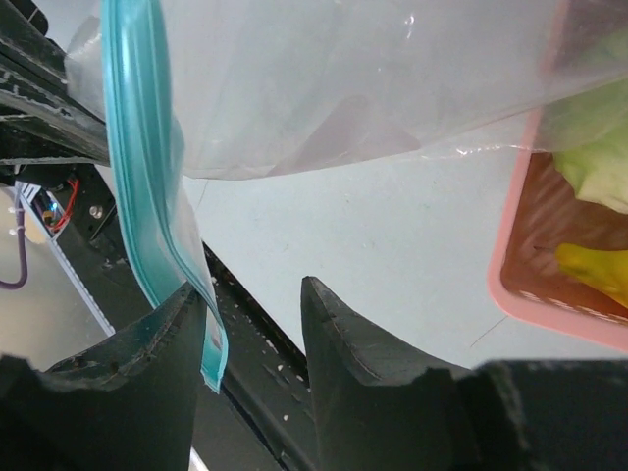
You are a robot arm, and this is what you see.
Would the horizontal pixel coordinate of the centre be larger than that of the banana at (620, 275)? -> no
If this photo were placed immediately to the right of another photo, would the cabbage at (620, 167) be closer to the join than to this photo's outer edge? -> no
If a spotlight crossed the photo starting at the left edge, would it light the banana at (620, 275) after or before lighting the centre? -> after
